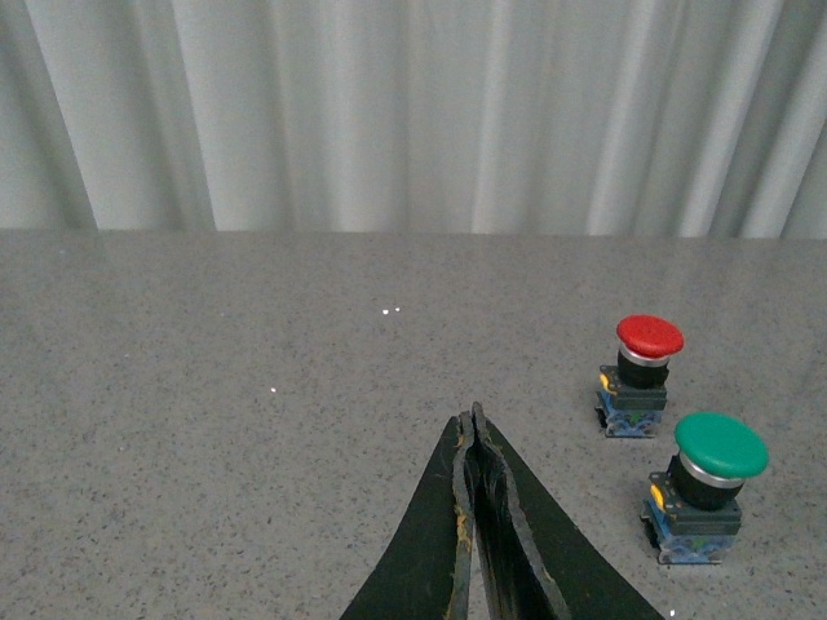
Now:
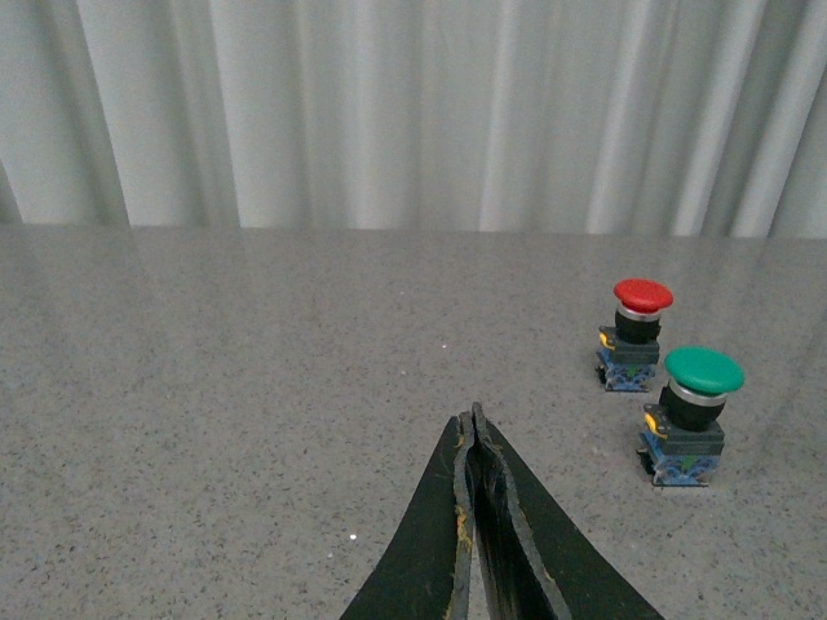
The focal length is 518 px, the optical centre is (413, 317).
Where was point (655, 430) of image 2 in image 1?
[662, 507]
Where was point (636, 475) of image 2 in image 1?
[639, 550]
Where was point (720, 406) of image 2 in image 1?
[738, 487]
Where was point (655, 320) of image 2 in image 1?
[663, 365]
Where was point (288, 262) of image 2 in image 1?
[265, 274]
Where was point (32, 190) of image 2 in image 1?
out of view
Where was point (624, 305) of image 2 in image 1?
[629, 348]
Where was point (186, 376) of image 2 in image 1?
[144, 421]
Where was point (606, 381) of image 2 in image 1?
[607, 426]
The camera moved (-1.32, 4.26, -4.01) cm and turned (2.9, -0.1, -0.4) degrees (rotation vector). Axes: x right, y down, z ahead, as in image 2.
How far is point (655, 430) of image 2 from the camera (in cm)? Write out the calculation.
Match in image 1: (662, 507)
Lens distortion: small
With the camera's turn undone = (662, 507) rotated by (-2.9, 0.1, 0.4) degrees = (667, 539)
Disparity in y = 539 - 430 = 109 px
Pixels from centre = 539 - 317 = 222 px
Depth = (focal length * move down - pixels from centre * move ahead) / disparity = (518 * 4.26 - 222 * (-4.01)) / 109 = (2206.68 - (-890.22)) / 109 = 3096.9 / 109 = 28.4 cm
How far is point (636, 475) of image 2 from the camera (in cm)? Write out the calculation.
Match in image 1: (639, 550)
Lens distortion: small
With the camera's turn undone = (639, 550) rotated by (-2.9, 0.1, 0.4) degrees = (644, 584)
Disparity in y = 584 - 475 = 109 px
Pixels from centre = 584 - 317 = 267 px
Depth = (focal length * move down - pixels from centre * move ahead) / disparity = (518 * 4.26 - 267 * (-4.01)) / 109 = (2206.68 - (-1070.67)) / 109 = 3277.35 / 109 = 30.1 cm
